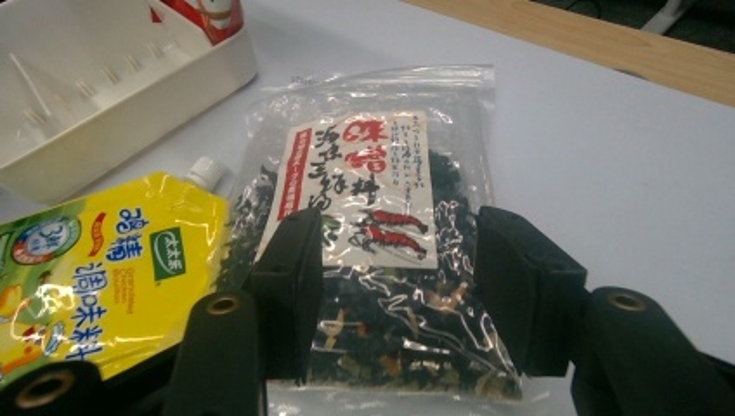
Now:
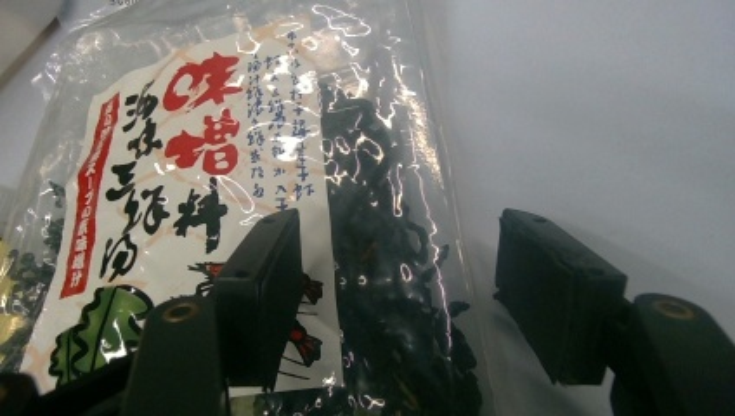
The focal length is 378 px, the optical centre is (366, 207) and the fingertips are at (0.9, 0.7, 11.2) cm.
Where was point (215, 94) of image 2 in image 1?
[373, 137]
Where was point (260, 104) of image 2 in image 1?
[398, 146]
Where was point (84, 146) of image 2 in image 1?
[285, 151]
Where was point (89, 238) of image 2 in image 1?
[296, 194]
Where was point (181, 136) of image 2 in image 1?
[354, 153]
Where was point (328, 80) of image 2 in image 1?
[432, 140]
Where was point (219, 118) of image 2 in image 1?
[375, 148]
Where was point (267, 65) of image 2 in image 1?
[402, 129]
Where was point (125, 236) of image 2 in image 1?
[322, 194]
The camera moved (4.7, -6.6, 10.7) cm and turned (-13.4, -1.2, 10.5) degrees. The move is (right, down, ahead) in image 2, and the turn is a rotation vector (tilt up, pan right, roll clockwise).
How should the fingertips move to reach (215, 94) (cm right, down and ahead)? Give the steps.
Same point in image 1: (373, 137)
Lens distortion: small
With the camera's turn undone = (373, 137) rotated by (13.4, 1.2, -10.5) degrees = (359, 39)
Shift in x = 359 − 215 = 144 px
Pixels from centre = 359 − 366 = -7 px
Depth = (focal length × move right − pixels from centre × move ahead) / shift = (378 × 4.7 − (-7) × 10.7) / 144 = (1776.6 − (-74.9)) / 144 = 1851.5 / 144 = 12.9 cm
Right of the camera = (x − centre x) × depth / focal length = (215 − 366) × 12.9 / 378 = -5.2 cm
Down from the camera = (y − centre y) × depth / focal length = (94 − 207) × 12.9 / 378 = -3.9 cm
From the fingertips = (right, down, depth) − fingertips = (-5.2, -3.9, 12.9) − (0.9, 0.7, 11.2) = (-6.1, -4.6, 1.7) cm
Between the fingers? no
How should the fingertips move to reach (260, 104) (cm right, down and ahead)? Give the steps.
Same point in image 1: (398, 146)
Lens distortion: small
With the camera's turn undone = (398, 146) rotated by (13.4, 1.2, -10.5) degrees = (388, 44)
Shift in x = 388 − 260 = 128 px
Pixels from centre = 388 − 366 = 22 px
Depth = (focal length × move right − pixels from centre × move ahead) / shift = (378 × 4.7 − 22 × 10.7) / 128 = (1776.6 − 235.4) / 128 = 1541.2 / 128 = 12.0 cm
Right of the camera = (x − centre x) × depth / focal length = (260 − 366) × 12.0 / 378 = -3.4 cm
Down from the camera = (y − centre y) × depth / focal length = (104 − 207) × 12.0 / 378 = -3.3 cm
From the fingertips = (right, down, depth) − fingertips = (-3.4, -3.3, 12.0) − (0.9, 0.7, 11.2) = (-4.3, -4.0, 0.8) cm
Between the fingers? no
